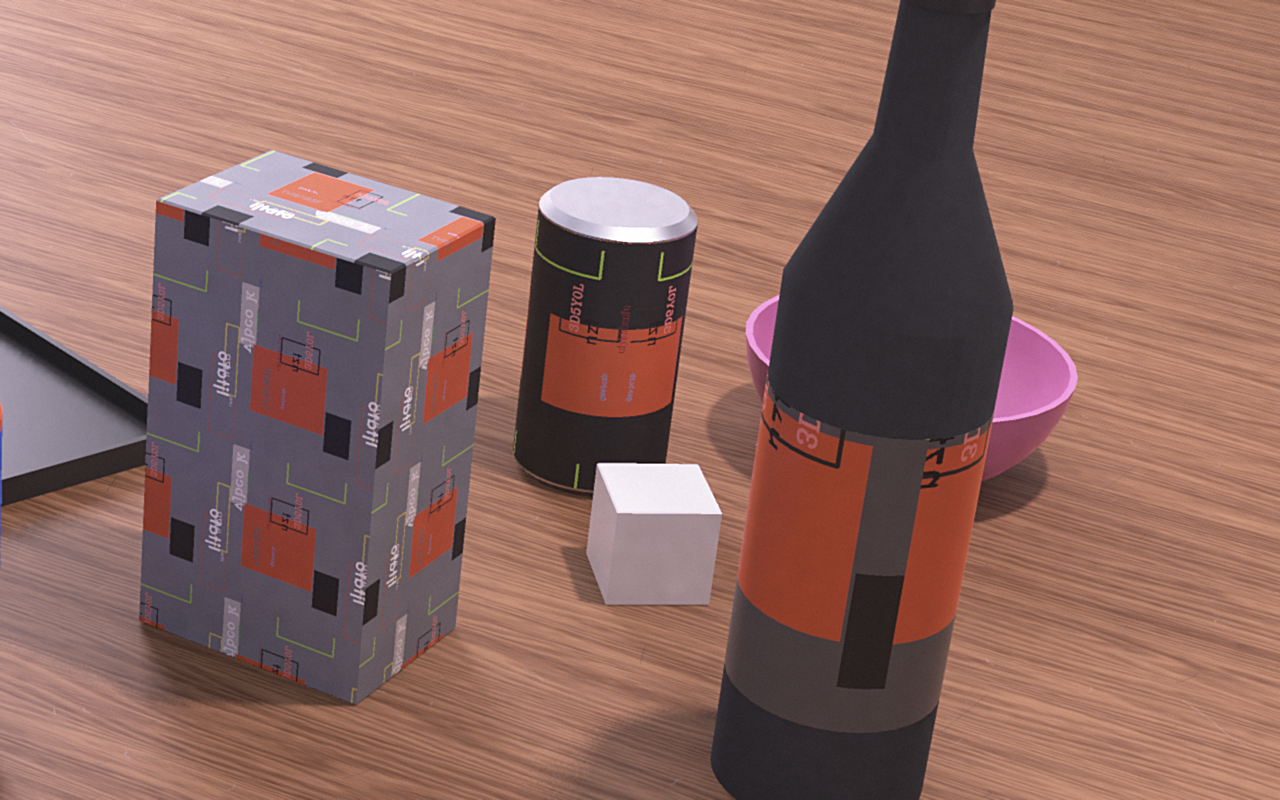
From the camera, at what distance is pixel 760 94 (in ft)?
5.353

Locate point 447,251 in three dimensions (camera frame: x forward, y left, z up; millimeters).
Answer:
(895, 66, 51)

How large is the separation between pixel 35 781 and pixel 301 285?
18.7 centimetres

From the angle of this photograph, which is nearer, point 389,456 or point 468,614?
point 389,456

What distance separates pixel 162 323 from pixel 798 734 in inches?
10.36

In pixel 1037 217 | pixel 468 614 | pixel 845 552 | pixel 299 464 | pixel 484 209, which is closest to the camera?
pixel 845 552

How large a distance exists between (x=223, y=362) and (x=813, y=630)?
8.86 inches

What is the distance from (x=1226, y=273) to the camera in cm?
143.8

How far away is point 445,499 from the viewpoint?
95.0cm

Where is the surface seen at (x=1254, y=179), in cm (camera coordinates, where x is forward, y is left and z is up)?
(159.2, -37.4, 13.4)

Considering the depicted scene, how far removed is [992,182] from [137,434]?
0.616 m

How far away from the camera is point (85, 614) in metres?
0.969

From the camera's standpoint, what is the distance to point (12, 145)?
140.1 cm

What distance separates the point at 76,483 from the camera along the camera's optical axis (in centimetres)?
106.0

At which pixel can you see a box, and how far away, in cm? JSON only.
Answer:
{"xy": [311, 419], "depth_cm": 89.9}

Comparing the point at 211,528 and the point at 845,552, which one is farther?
the point at 211,528

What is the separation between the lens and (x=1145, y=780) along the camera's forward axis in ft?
3.116

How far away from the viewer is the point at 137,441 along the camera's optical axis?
1.075m
